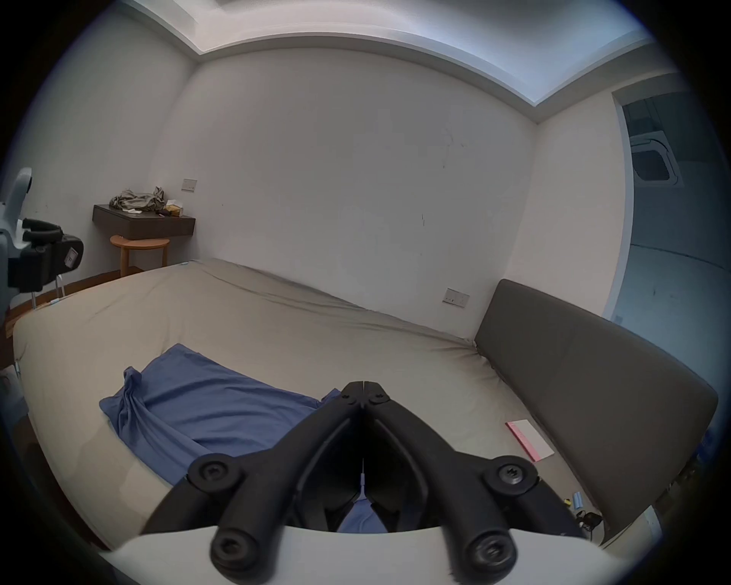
**Where along the depth axis is the pink-and-white booklet seen at (528, 440), counting from the camera?**
roughly 51 cm

**In the actual world, the pink-and-white booklet seen at (528, 440) is how far from the point at (352, 118)?**
roughly 189 cm

**Estimate the camera's range to the point at (530, 389).**
roughly 74 cm

**Depth estimate for the point at (480, 148), please.**
roughly 112 cm

**how far the point at (343, 165) from the point at (530, 389)**
roughly 159 cm

